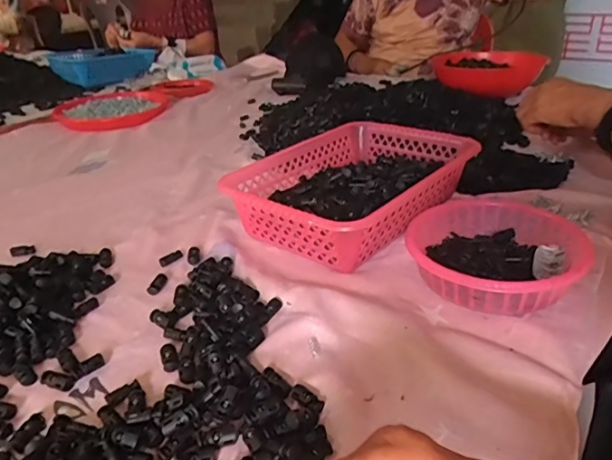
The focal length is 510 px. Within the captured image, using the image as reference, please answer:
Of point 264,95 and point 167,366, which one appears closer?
point 167,366

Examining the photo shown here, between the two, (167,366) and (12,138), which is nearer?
(167,366)

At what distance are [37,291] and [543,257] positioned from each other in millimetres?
509

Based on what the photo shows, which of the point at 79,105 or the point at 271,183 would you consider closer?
the point at 271,183

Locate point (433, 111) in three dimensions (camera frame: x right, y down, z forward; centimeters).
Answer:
(23.5, -21.8, 93.6)

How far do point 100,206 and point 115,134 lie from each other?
0.306 metres

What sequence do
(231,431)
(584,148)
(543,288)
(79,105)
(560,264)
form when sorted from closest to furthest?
(231,431), (543,288), (560,264), (584,148), (79,105)

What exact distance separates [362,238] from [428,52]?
1004 mm

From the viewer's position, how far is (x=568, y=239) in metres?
0.504

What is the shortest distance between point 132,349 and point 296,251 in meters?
0.204

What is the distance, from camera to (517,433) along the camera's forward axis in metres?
0.360

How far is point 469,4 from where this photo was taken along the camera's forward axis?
1.342 m

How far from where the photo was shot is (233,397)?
0.378 meters

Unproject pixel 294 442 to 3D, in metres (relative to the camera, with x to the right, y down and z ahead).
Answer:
(-0.008, 0.146, 0.349)

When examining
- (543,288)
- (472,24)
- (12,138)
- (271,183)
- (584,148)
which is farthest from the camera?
(472,24)

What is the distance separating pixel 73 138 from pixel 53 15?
1.515m

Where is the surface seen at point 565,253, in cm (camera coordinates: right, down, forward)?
(25.7, 2.3, 50.2)

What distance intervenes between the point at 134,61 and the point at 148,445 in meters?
1.310

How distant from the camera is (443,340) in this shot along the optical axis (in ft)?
1.428

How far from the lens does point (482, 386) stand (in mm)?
392

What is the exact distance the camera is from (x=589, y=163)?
0.754 meters

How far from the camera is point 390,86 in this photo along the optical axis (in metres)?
1.219

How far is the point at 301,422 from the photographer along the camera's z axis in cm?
35.9
